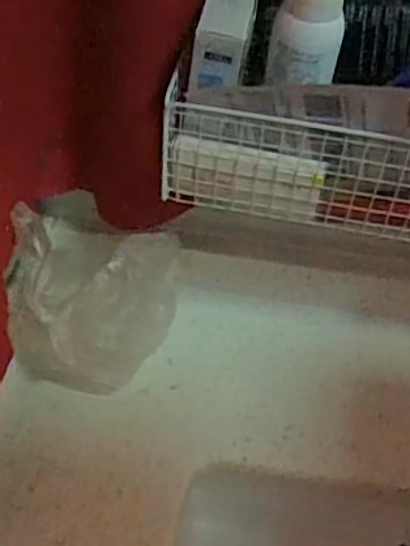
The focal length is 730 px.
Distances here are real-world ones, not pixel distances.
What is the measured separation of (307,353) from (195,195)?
0.221m

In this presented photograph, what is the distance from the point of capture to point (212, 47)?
0.435 m

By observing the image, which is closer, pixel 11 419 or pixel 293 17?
pixel 293 17

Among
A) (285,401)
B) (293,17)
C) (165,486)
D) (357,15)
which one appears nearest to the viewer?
(293,17)

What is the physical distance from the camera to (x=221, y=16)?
0.432m

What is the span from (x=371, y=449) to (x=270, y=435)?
8.1cm

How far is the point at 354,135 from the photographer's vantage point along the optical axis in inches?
17.18

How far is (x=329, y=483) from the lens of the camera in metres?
0.575

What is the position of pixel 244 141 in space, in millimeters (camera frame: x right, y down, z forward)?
(25, -83, 460)

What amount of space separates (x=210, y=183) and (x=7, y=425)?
26.5 cm

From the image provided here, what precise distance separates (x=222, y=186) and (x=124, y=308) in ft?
0.450

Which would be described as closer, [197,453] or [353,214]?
[353,214]

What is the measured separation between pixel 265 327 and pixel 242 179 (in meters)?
0.219

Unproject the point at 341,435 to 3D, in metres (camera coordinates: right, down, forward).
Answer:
(0.111, 0.132, 0.598)

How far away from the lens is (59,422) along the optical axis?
59.4cm

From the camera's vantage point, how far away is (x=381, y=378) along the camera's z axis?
63.9 centimetres

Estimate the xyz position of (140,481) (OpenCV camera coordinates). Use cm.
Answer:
(-4.9, 15.9, 56.4)

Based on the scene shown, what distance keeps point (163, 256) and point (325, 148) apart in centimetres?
18.5

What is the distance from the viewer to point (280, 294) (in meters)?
0.675

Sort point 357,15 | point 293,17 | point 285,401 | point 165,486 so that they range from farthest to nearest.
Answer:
point 285,401, point 165,486, point 357,15, point 293,17

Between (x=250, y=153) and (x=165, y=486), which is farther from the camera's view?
(x=165, y=486)

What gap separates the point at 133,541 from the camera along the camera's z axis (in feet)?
1.765

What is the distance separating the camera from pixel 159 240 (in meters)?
0.591
